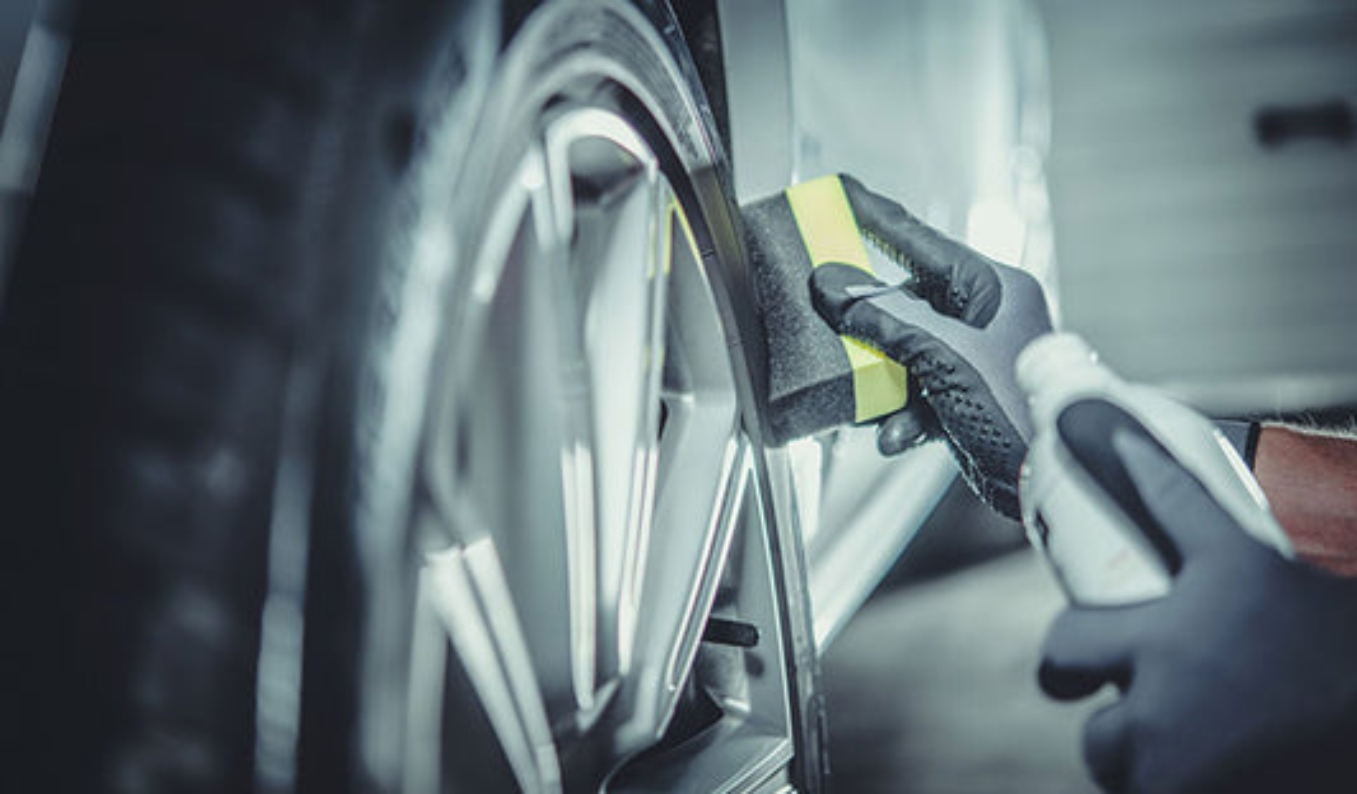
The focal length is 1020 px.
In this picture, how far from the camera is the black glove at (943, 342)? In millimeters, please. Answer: I'd estimate 405 mm.
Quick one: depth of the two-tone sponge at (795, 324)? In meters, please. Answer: It's about 0.415 m away.
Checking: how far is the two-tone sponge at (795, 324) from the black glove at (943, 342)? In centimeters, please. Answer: Approximately 5.9 cm.
